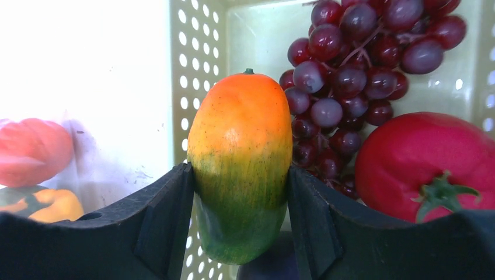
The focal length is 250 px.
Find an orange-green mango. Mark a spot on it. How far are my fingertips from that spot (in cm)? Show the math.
Where the fingertips would meet: at (240, 170), depth ≈ 14.9 cm
Orange-green mango: at (242, 158), depth ≈ 12.3 cm
Forward = object depth - fingertip depth = 12.3 - 14.9 = -2.6 cm
Right of the fingertips ≈ 0.2 cm
Down from the fingertips ≈ -0.9 cm
Straight-line distance = √(forward² + right² + down²) = √((-2.6)² + 0.2² + (-0.9)²) = 2.8 cm
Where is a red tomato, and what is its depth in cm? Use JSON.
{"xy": [420, 164], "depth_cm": 13.6}
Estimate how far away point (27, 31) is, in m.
0.329
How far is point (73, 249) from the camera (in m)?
0.047
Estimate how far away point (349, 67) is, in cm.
15.5
